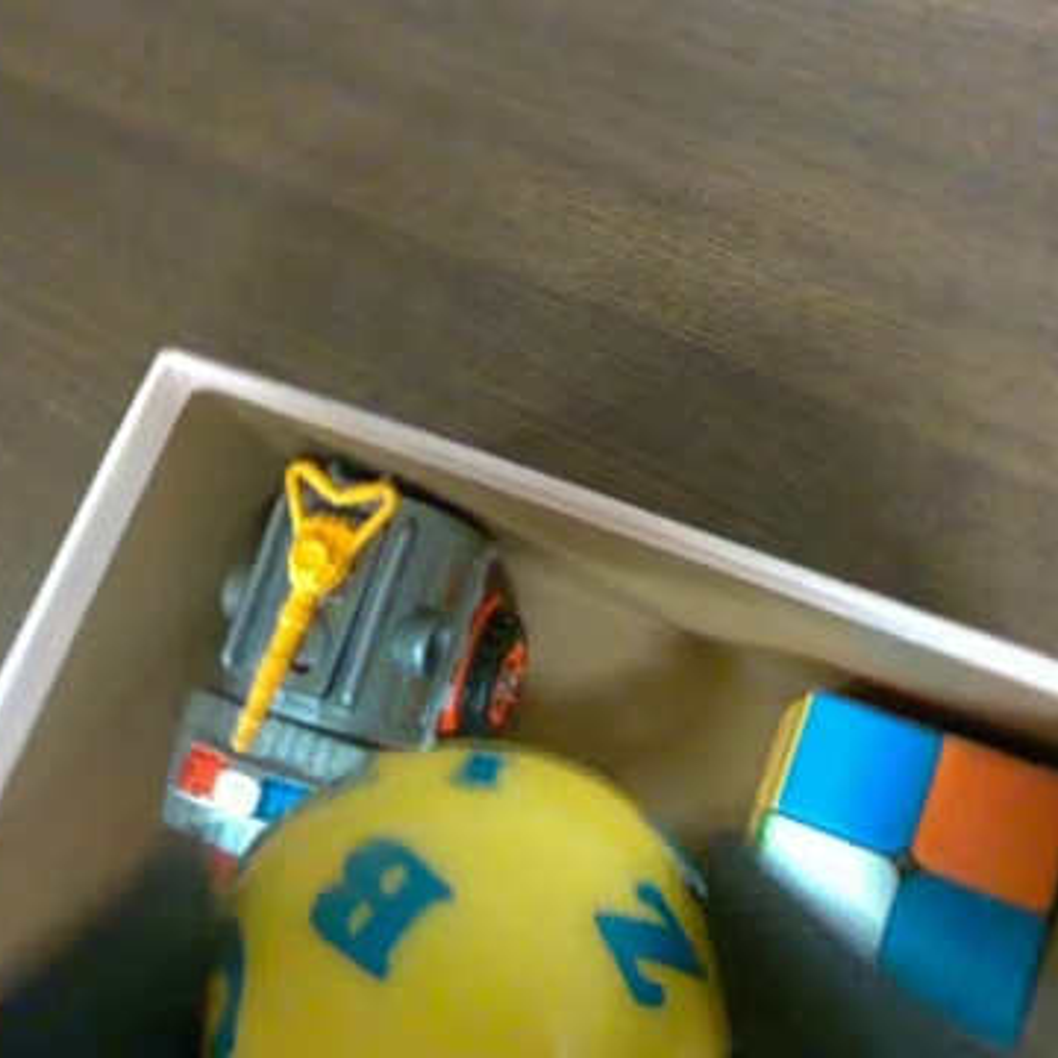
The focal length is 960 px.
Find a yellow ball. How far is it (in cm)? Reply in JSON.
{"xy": [468, 921], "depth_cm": 7.3}
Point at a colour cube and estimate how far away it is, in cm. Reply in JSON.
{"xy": [915, 824], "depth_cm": 17.7}
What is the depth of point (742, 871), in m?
0.081
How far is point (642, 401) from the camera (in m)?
0.266
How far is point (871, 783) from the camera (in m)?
0.181
